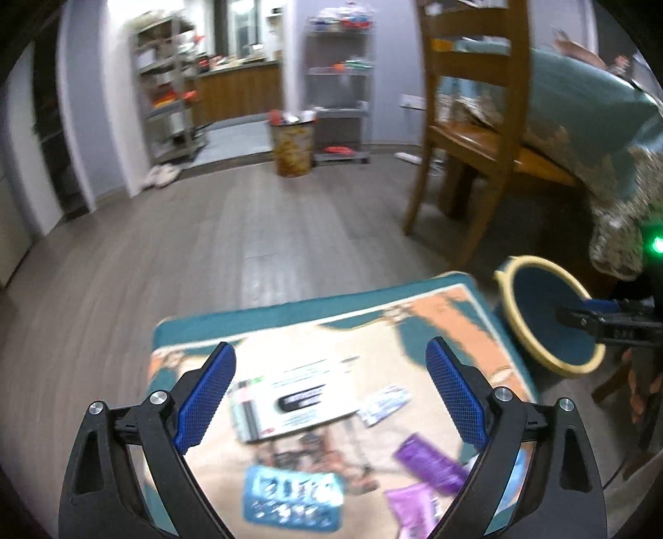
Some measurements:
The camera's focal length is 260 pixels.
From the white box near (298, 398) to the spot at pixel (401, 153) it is 163 cm.
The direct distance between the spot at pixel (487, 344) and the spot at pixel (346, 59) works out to 148 cm.
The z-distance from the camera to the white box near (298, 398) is 25 cm.
